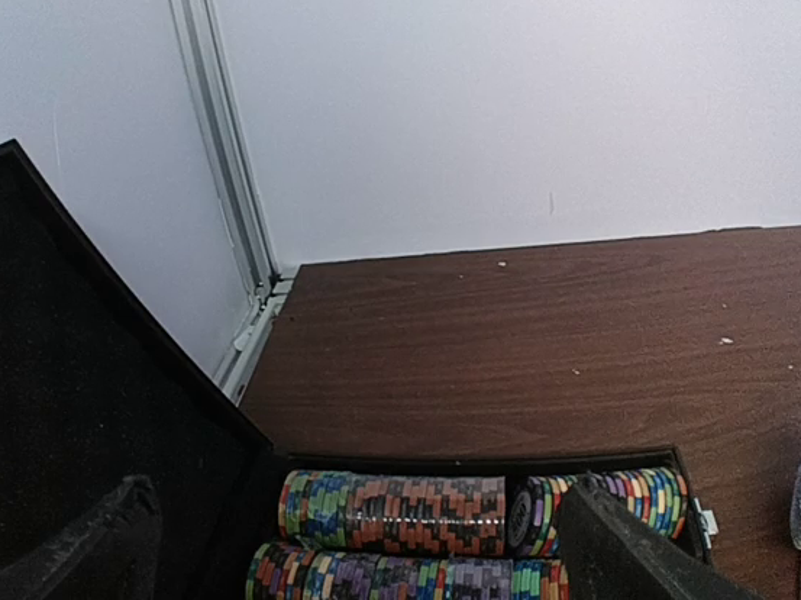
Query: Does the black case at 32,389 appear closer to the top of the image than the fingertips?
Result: Yes.
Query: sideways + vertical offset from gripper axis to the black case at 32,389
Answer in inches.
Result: The sideways and vertical offset from the gripper's axis to the black case at 32,389 is 5.2 in left and 1.1 in down.
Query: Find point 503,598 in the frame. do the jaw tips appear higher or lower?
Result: The jaw tips are higher in the frame.
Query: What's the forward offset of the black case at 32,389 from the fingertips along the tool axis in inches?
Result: 2.5 in along the approach axis.
